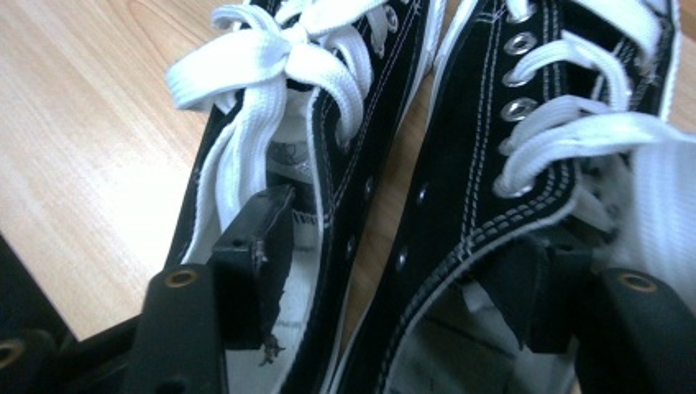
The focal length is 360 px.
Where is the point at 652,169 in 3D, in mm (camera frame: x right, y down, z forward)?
(65, -6, 75)

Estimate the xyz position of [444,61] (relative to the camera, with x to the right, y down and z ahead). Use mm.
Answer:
(40, -56, 147)

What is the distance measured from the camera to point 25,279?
17.1 cm

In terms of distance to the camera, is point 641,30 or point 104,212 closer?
point 641,30

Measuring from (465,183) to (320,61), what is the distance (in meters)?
0.050

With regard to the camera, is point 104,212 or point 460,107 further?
point 104,212

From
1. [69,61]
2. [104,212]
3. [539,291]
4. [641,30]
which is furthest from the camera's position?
[69,61]

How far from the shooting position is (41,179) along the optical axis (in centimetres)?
18.1

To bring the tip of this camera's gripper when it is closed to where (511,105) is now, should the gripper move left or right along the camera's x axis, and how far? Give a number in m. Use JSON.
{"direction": "right", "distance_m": 0.041}

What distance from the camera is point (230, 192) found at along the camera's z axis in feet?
0.321

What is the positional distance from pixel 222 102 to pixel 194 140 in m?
0.097

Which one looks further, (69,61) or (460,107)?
(69,61)

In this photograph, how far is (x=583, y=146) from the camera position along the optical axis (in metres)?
0.077

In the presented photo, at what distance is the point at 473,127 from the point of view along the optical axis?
11.1 centimetres

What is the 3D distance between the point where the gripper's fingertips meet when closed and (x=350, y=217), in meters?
0.008

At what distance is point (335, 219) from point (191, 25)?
6.40 inches

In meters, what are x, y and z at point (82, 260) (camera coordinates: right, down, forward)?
(-0.127, 0.031, 0.170)

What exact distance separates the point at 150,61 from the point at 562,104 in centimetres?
19.6

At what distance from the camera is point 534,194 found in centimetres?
7.2

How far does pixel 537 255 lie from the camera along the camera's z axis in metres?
0.066

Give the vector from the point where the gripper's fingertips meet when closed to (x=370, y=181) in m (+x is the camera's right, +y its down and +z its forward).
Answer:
(-0.001, -0.012, 0.014)

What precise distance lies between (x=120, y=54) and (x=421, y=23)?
0.531ft

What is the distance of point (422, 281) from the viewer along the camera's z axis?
0.090 meters

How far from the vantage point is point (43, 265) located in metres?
0.172

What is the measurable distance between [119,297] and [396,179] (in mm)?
141

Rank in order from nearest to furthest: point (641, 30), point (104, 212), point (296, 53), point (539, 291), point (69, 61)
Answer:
point (539, 291)
point (296, 53)
point (641, 30)
point (104, 212)
point (69, 61)

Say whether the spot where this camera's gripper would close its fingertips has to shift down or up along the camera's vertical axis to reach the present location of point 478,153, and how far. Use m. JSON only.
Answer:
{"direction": "up", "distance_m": 0.019}
